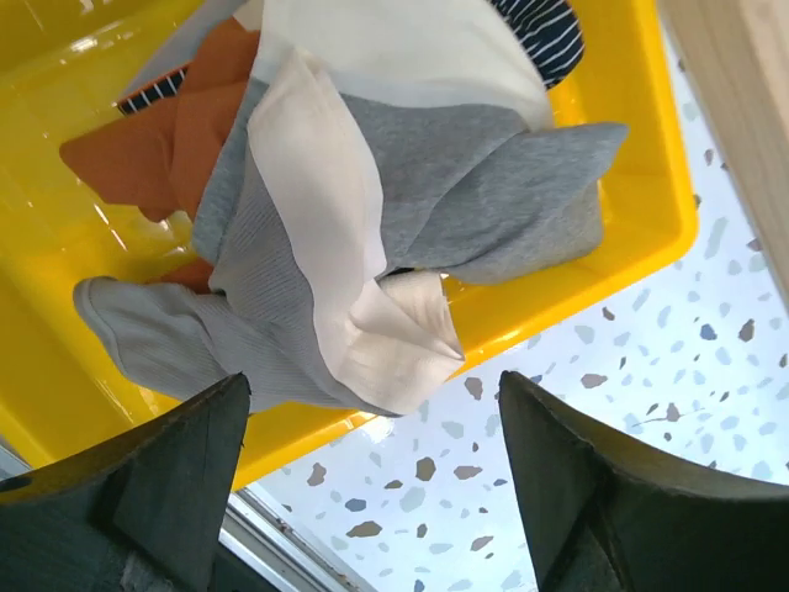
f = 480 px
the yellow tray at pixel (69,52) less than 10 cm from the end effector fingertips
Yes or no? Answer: no
